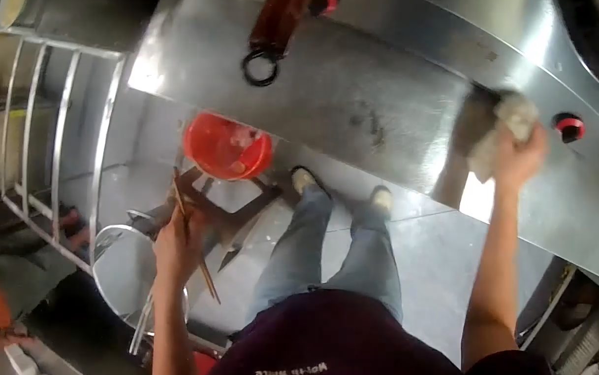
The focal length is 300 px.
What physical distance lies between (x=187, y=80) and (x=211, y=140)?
56.7 centimetres

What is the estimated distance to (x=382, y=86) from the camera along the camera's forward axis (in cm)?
46.4

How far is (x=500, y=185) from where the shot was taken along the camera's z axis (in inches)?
14.61

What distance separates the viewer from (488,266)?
1.187 ft

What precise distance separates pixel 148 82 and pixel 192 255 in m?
0.345

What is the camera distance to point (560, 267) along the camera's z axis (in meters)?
1.257

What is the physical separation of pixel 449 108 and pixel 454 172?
11.5 centimetres

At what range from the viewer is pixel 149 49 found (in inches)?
19.37

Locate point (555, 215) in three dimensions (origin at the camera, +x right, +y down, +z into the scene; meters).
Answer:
(0.524, 0.055, 0.457)

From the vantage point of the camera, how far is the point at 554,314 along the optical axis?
1.081m

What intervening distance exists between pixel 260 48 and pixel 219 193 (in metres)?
1.195

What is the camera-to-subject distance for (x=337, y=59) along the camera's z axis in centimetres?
46.9

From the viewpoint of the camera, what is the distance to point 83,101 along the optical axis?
1.476 m

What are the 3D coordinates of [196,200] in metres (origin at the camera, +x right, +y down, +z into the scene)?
(-0.323, 0.039, 0.911)

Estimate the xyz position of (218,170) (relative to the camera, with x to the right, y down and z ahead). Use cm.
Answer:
(-28.6, -6.1, 104.7)

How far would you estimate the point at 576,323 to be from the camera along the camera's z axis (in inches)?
40.76
